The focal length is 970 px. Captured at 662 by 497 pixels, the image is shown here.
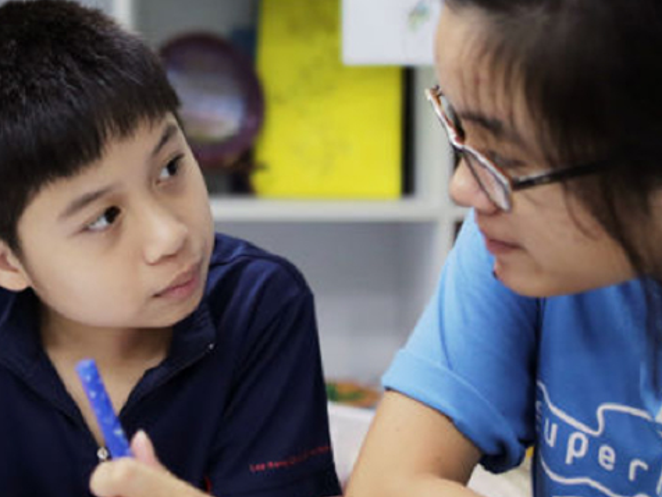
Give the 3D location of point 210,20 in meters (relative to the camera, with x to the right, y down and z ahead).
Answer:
(-0.24, -0.45, 1.94)

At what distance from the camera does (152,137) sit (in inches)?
35.5

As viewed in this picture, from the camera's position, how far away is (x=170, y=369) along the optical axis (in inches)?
37.9

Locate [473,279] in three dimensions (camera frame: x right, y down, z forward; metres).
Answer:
(0.12, 0.03, 0.83)

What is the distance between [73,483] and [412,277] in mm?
940

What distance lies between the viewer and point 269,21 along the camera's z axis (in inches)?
70.7

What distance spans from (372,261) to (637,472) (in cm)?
122

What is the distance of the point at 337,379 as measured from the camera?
1977 mm

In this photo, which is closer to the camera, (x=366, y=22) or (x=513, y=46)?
(x=513, y=46)

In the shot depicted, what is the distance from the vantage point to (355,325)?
2008mm

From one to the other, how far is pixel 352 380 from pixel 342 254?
261 mm

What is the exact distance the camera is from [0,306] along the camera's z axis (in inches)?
39.5

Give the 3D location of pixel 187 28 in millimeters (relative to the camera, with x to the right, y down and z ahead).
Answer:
(-283, -431, 1936)

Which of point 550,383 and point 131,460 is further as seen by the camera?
point 550,383

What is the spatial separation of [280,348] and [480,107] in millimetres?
420

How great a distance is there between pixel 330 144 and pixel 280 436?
87cm

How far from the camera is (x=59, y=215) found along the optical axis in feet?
2.86

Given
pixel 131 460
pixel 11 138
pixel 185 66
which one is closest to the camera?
pixel 131 460

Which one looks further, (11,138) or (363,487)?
(11,138)

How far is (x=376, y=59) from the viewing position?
1.57 metres

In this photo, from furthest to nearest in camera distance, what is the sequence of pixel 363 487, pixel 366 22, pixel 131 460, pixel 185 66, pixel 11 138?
pixel 185 66
pixel 366 22
pixel 11 138
pixel 363 487
pixel 131 460

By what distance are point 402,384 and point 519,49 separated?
285mm

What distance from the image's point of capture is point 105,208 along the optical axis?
866mm
